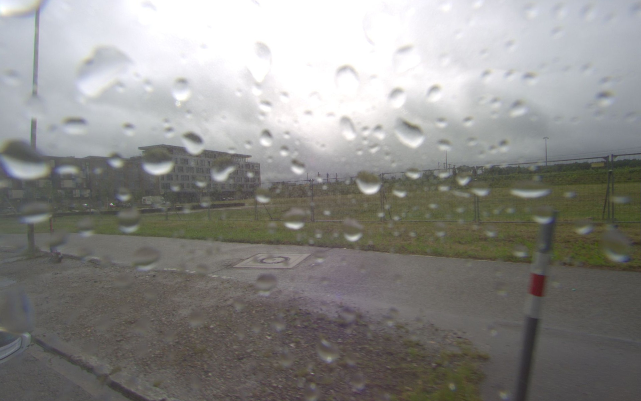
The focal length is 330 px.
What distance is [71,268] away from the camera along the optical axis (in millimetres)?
7863

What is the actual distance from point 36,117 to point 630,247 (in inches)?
589

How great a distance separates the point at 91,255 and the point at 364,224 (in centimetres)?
934

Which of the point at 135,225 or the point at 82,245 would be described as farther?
the point at 135,225

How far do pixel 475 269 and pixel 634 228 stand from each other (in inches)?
261

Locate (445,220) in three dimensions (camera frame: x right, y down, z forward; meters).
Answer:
(5.35, 0.54, 14.01)

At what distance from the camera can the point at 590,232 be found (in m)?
8.13

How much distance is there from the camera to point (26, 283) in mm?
6587

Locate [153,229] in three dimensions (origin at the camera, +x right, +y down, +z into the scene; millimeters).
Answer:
(-7109, 932, 13912)

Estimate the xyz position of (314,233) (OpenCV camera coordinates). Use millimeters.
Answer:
(-192, 823, 10655)

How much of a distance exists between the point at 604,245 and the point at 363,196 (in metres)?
64.0

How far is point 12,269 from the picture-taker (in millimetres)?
8092

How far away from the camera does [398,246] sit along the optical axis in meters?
7.41

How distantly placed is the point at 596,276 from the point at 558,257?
0.82 meters

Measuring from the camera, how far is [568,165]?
952 centimetres

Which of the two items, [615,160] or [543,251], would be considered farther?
[615,160]

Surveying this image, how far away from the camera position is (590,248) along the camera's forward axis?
6.31 m

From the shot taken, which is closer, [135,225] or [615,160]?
[615,160]

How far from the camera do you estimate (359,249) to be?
7562 millimetres

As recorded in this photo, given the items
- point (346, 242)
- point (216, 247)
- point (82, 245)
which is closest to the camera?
point (346, 242)

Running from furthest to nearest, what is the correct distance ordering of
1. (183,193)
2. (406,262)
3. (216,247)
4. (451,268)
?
(183,193)
(216,247)
(406,262)
(451,268)

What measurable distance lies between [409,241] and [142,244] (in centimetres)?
808

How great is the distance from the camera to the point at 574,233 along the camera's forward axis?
8.20m
